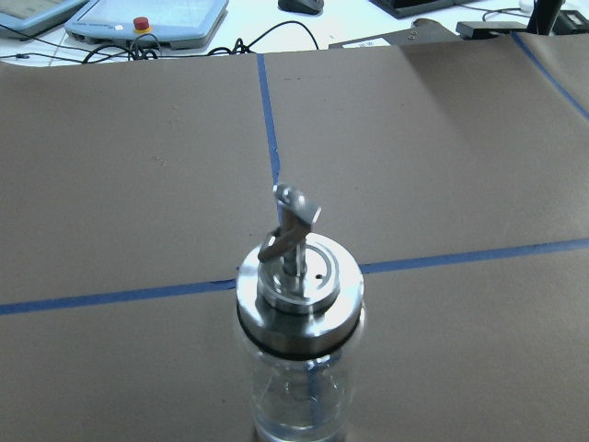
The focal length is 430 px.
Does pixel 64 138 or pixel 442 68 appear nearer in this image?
pixel 64 138

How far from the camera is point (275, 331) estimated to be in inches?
6.76

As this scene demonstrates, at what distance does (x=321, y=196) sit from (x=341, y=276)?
26.7cm

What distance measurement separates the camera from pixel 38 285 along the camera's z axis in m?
0.355

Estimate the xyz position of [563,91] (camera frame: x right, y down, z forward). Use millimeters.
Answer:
(389, -186, 615)

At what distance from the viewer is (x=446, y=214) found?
16.86 inches

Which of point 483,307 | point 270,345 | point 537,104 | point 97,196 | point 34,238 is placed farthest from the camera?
point 537,104

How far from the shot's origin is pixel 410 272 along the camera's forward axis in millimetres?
374

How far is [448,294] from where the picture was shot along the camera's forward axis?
35.8 cm

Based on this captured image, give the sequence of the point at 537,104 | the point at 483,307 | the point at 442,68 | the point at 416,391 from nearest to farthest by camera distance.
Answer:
1. the point at 416,391
2. the point at 483,307
3. the point at 537,104
4. the point at 442,68

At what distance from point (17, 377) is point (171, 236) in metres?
0.160

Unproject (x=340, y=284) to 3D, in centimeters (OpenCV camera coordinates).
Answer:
(1.8, 2.7, 17.6)

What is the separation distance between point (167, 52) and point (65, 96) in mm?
336

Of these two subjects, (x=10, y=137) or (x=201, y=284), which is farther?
(x=10, y=137)

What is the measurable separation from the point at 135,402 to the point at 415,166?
14.28 inches

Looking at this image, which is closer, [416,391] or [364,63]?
[416,391]

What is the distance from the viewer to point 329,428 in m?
0.239

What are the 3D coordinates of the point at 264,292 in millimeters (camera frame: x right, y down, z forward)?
(-13, 30, 173)

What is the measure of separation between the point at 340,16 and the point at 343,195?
78.5 centimetres

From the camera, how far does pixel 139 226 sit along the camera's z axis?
1.334ft

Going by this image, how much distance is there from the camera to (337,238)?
40.2 cm

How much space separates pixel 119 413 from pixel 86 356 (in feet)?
0.177

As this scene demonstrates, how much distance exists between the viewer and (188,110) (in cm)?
55.7
